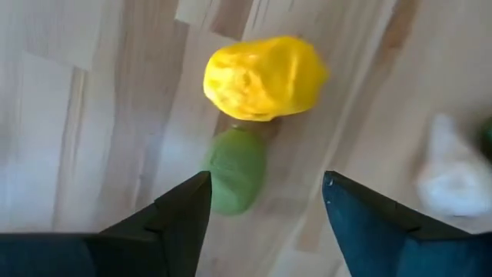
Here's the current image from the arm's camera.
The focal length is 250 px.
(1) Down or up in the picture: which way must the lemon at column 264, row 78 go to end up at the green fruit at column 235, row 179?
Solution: down
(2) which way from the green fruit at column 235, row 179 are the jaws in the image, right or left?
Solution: right
